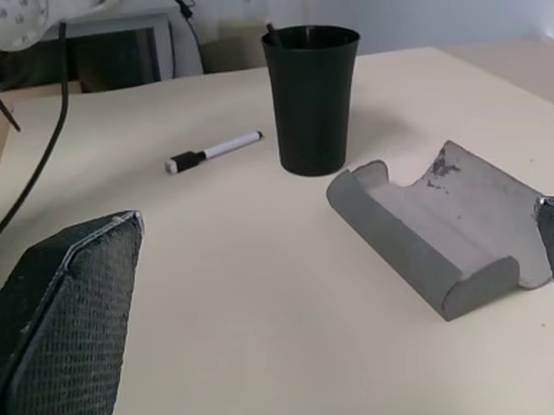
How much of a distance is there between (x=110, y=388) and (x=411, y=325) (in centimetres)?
27.3

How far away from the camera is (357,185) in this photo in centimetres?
41.3

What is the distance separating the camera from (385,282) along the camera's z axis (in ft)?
1.211

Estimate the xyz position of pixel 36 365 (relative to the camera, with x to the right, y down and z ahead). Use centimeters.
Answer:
(-2.7, 1.7, 6.3)

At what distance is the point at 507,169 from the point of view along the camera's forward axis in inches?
19.29

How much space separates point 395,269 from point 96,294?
1.025 ft

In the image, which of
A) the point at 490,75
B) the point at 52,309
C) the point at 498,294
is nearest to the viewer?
the point at 52,309

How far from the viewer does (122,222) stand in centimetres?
9.5

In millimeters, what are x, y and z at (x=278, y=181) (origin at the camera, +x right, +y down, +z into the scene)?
(2, -23, 493)

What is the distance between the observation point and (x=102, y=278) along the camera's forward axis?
0.268 ft

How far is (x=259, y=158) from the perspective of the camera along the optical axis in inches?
20.92

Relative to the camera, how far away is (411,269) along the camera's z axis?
353 millimetres

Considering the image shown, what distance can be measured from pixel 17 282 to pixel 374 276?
0.321 m

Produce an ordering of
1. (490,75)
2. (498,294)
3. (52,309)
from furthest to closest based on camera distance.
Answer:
1. (490,75)
2. (498,294)
3. (52,309)

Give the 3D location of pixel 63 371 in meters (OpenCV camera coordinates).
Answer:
(-0.026, 0.020, 0.069)

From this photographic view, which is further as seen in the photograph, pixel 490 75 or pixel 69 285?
pixel 490 75

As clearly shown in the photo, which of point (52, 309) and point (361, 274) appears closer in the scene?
point (52, 309)

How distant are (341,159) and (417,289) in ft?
0.609

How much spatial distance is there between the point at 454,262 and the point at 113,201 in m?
0.274

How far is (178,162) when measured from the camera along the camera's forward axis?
0.505 m

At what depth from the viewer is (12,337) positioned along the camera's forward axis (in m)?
0.062

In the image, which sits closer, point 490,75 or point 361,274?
point 361,274

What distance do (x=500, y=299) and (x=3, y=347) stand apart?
334mm
